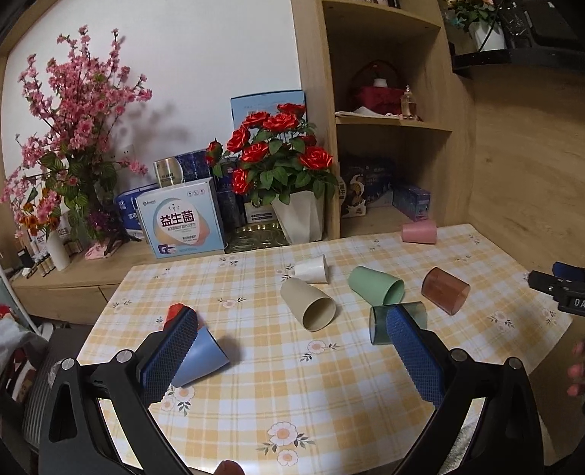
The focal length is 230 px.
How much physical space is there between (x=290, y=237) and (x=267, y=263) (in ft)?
0.466

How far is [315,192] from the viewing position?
0.565m

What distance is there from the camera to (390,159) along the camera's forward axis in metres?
0.934

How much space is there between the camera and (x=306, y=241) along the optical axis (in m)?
0.719

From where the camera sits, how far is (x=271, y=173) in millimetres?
524

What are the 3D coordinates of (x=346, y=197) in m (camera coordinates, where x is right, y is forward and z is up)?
(0.201, 0.857, 0.149)

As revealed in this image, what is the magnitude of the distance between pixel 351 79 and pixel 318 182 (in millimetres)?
551

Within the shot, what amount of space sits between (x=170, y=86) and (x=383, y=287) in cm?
103.9

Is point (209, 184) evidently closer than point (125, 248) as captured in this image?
Yes

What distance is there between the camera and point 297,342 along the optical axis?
14.94 inches

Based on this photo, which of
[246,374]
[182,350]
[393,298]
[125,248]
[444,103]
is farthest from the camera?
[125,248]

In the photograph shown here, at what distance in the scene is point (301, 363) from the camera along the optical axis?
34.1 centimetres

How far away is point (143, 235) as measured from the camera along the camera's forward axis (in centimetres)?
90.1

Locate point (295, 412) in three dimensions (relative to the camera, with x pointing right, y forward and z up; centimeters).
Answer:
(0.4, 26.2, -24.5)

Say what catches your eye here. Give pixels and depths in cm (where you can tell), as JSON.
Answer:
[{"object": "small white cup", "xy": [311, 269], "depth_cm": 49.5}, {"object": "blue cup", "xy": [201, 358], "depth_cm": 29.7}, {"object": "table", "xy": [330, 390], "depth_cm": 28.9}, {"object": "small red cup", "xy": [175, 312]}, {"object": "pink cup", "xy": [420, 231], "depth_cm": 61.0}, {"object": "beige cup", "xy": [309, 304]}]

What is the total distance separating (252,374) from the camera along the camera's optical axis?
1.070 feet

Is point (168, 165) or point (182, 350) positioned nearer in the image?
point (182, 350)

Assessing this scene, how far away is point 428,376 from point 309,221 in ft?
2.043
